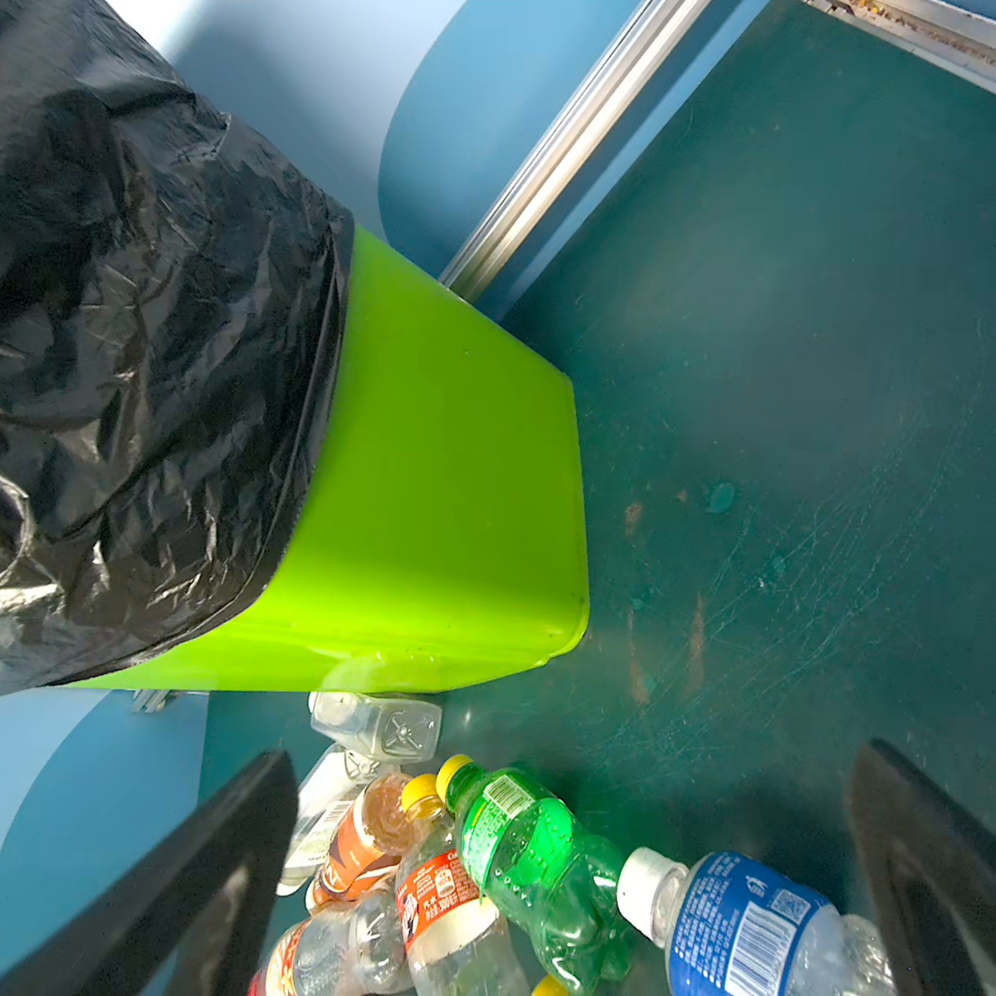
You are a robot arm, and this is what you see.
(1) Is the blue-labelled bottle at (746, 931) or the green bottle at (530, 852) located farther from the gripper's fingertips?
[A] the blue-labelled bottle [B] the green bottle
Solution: [B] the green bottle
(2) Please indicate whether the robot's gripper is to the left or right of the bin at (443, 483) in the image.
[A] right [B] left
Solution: [A] right
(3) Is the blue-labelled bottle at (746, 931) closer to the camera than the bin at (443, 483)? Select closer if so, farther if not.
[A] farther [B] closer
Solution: [B] closer
